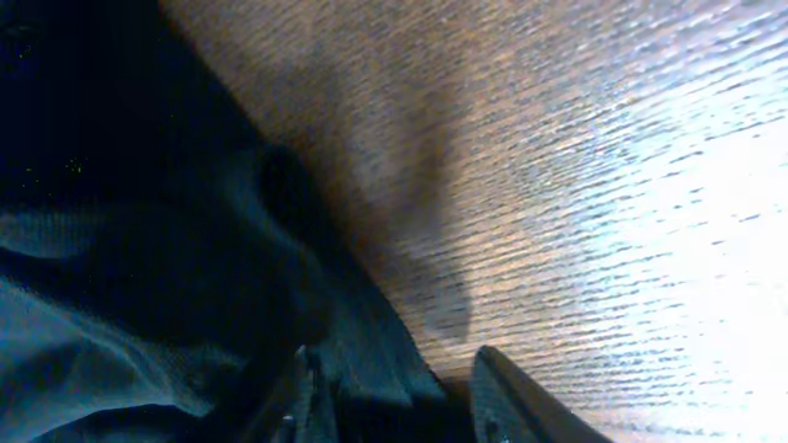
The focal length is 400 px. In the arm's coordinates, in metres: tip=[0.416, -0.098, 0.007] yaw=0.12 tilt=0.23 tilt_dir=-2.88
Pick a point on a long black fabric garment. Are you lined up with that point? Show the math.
Long black fabric garment: pixel (179, 266)
Spot straight below the gripper: (401, 327)
Offset right in the picture ≈ -0.058 m
Offset up in the picture ≈ 0.016 m
Picture right, in the arm's axes = (cos(yaw), sin(yaw)) = (cos(0.12), sin(0.12)) = (0.993, 0.120)
Picture up, in the arm's axes = (-sin(yaw), cos(yaw)) = (-0.120, 0.993)
Move = offset right * picture right + offset up * picture up = -0.058 * (0.993, 0.120) + 0.016 * (-0.120, 0.993) = (-0.060, 0.009) m
New position = tip + move = (0.416, -0.098) + (-0.060, 0.009) = (0.356, -0.089) m
Distance to move = sqrt((-0.060)^2 + 0.009^2) = 0.061 m
Lined up (within 0.02 m)? 0.061 >= 0.02, so no
